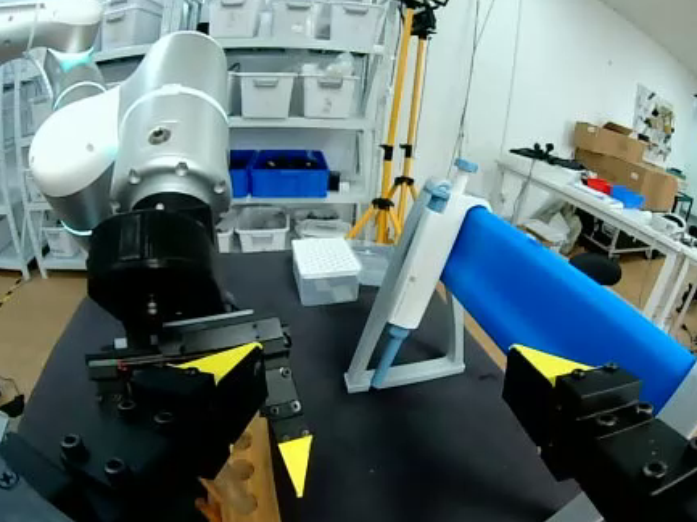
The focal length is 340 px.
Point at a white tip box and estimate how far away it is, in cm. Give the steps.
Position in the image: (329, 269)
Edges: (294, 272), (361, 269)
Apparent size = √((361 − 294)² + (272 − 269)²) = 67 px
Physical size ≈ 11.2 cm
Distance from the camera = focal length × physical size ÷ apparent size = 340 × 11.2 ÷ 67 = 56.8 cm
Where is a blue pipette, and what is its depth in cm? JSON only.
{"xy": [424, 266], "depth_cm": 26.2}
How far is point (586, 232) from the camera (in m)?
2.781
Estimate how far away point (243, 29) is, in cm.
138.9
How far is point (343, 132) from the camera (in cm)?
226.4
